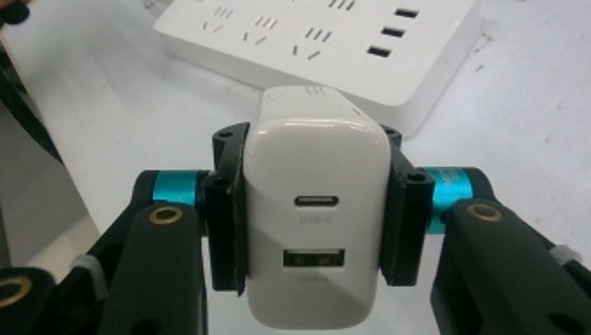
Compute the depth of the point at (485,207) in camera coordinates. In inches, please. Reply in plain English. 3 in from the camera.
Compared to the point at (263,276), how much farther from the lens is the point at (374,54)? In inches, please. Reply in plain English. Roughly 4 in.
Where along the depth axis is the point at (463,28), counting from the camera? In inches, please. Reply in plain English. About 8 in from the camera.
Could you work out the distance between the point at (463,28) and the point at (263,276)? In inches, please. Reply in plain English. That's roughly 7 in.
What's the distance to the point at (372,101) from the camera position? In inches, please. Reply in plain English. Close to 7 in.
